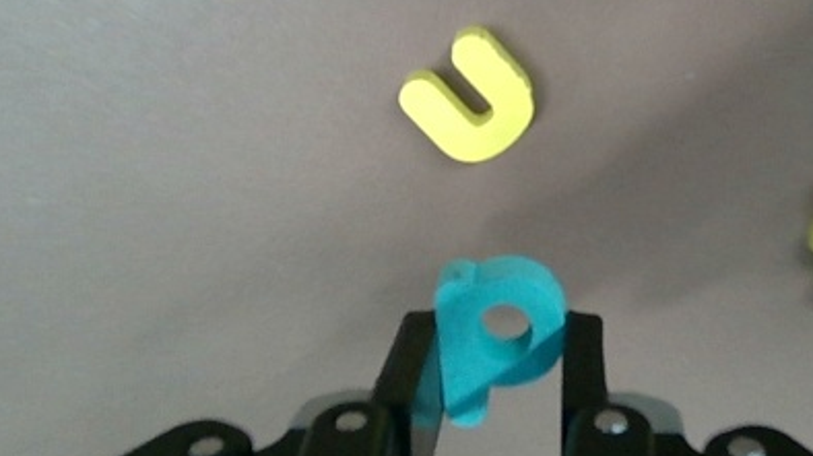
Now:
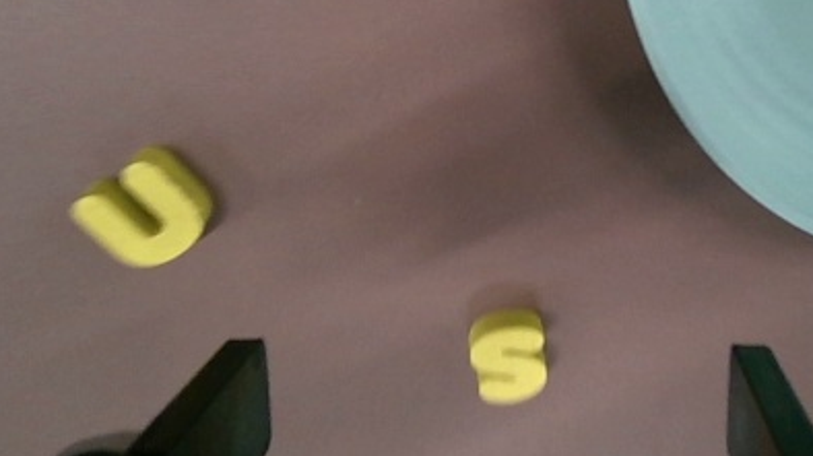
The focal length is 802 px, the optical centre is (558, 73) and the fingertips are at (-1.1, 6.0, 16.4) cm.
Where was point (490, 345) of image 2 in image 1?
out of view
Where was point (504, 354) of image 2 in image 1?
out of view
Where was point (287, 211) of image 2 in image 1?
[618, 92]
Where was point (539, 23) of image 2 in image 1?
out of view
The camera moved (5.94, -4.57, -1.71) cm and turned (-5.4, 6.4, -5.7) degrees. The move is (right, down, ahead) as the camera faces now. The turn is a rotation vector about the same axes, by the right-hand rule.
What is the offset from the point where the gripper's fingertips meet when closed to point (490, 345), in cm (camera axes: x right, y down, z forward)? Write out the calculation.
In image 1: out of view, so can't triangulate
Depth ≈ 21.0 cm
Right of the camera = (x − centre x) × depth / focal length = (490 − 558) × 21.0 / 802 = -1.8 cm
Down from the camera = (y − centre y) × depth / focal length = (345 − 73) × 21.0 / 802 = 7.1 cm
Offset = (right, down, depth) − fingertips = (-1.8, 7.1, 21.0) − (-1.1, 6.0, 16.4) = (-0.7, 1.1, 4.6) cm
Between the fingers? no
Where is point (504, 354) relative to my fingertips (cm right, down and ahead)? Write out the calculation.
In image 1: out of view, so can't triangulate
Depth ≈ 21.1 cm
Right of the camera = (x − centre x) × depth / focal length = (504 − 558) × 21.1 / 802 = -1.4 cm
Down from the camera = (y − centre y) × depth / focal length = (354 − 73) × 21.1 / 802 = 7.4 cm
Offset = (right, down, depth) − fingertips = (-1.4, 7.4, 21.1) − (-1.1, 6.0, 16.4) = (-0.3, 1.4, 4.7) cm
Between the fingers? no
